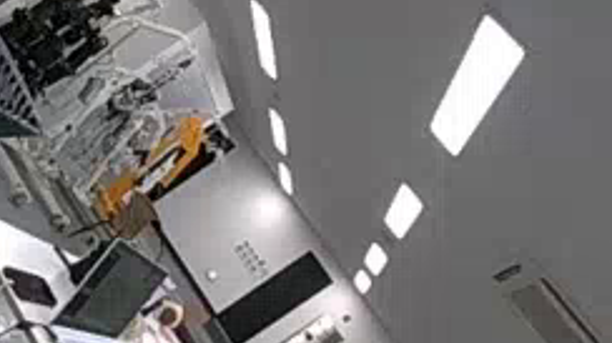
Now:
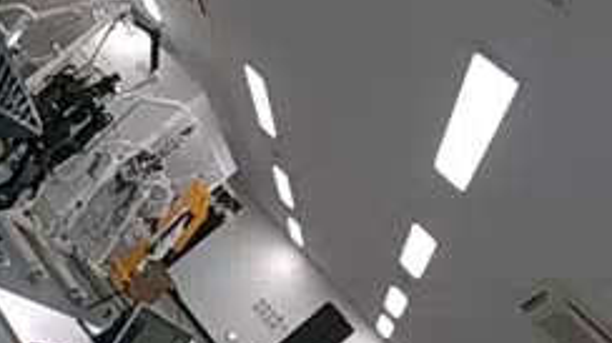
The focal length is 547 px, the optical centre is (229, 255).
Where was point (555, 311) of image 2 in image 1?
[528, 285]
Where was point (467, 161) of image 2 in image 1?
[463, 126]
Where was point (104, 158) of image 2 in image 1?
[97, 83]
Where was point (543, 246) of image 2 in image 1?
[524, 219]
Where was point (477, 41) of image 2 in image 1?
[488, 3]
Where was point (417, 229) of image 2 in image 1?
[405, 189]
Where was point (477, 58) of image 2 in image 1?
[487, 21]
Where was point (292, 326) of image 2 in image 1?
[271, 271]
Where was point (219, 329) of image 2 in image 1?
[200, 266]
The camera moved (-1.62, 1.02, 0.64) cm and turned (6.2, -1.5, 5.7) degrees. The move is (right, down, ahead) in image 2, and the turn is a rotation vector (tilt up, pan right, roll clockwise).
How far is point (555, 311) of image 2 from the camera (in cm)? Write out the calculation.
Match in image 1: (528, 285)
Lens distortion: small
Without the rotation = (528, 285) rotated by (-6.2, 1.5, -5.7) degrees = (554, 314)
Disparity in y = 314 − 311 = 3 px, too small to triangulate
Depth by eye ≈ 373.2 cm
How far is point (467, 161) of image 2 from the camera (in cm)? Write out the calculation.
Match in image 1: (463, 126)
Lens distortion: small
Without the rotation = (463, 126) rotated by (-6.2, 1.5, -5.7) degrees = (464, 163)
Disparity in x = 464 − 467 = -3 px, too small to triangulate
Depth by eye ≈ 328.0 cm
